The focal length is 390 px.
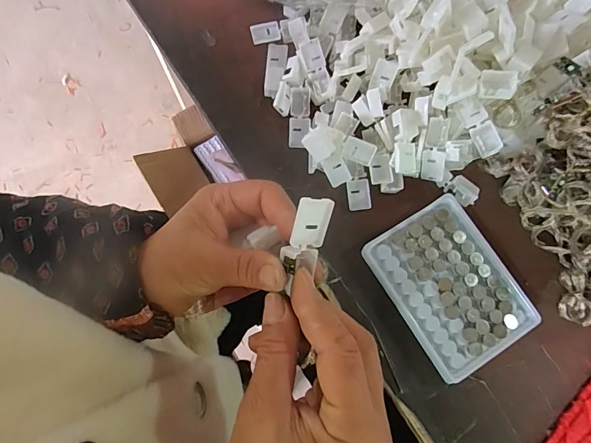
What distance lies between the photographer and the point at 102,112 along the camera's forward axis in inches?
45.18

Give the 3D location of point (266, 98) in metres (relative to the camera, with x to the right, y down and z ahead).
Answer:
(-0.027, -0.118, 0.372)

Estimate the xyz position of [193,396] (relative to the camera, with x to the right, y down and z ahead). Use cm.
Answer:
(-7.2, 12.4, 27.5)

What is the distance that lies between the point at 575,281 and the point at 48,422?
383mm

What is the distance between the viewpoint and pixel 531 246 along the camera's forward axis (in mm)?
352

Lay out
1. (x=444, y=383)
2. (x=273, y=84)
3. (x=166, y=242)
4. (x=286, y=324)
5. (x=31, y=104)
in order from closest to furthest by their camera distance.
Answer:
(x=286, y=324)
(x=166, y=242)
(x=444, y=383)
(x=273, y=84)
(x=31, y=104)

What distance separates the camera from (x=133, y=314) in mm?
242

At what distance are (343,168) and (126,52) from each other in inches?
44.12

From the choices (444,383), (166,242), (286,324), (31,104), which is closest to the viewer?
(286,324)

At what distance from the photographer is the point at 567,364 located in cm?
33.1

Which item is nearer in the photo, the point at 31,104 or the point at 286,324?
the point at 286,324

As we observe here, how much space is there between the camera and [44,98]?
1.13 m

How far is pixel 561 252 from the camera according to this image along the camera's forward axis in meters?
0.34

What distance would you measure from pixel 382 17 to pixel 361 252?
208 millimetres

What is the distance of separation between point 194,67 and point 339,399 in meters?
0.33

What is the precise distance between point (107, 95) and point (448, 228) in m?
1.14

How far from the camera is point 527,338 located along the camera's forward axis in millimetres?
336

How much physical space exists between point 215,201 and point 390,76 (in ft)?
0.67

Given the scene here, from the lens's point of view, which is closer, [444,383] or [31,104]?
[444,383]

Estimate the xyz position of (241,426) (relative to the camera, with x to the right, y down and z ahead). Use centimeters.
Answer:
(-2.5, 9.5, 18.0)

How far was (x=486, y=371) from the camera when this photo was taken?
325 millimetres

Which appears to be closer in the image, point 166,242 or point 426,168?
point 166,242

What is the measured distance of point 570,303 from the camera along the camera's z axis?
0.33 metres
